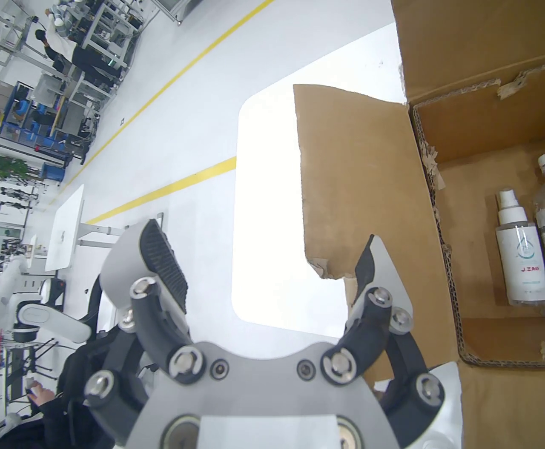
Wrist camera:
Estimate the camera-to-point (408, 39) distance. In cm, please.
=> approximately 14.5 centimeters
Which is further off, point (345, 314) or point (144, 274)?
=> point (345, 314)
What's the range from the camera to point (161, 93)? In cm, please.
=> approximately 240.8 centimeters
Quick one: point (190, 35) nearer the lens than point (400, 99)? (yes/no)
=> no
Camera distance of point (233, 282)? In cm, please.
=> approximately 48.0 centimeters
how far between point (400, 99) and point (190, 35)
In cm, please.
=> approximately 307.5 centimeters
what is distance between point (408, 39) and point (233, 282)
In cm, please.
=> approximately 47.5 centimeters
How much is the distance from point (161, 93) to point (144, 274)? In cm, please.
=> approximately 311.0 centimeters
